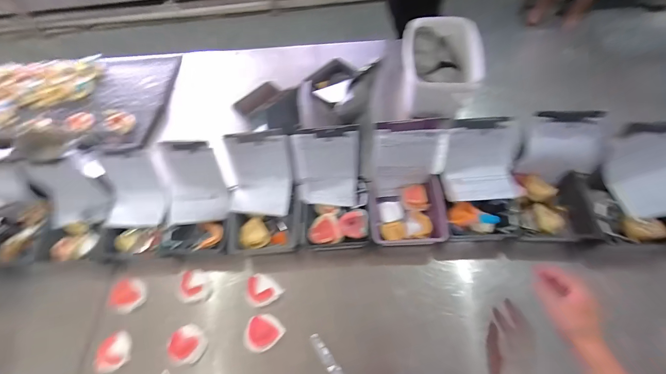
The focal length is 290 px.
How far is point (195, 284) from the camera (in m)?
0.691
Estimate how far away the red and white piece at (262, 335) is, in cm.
64.4
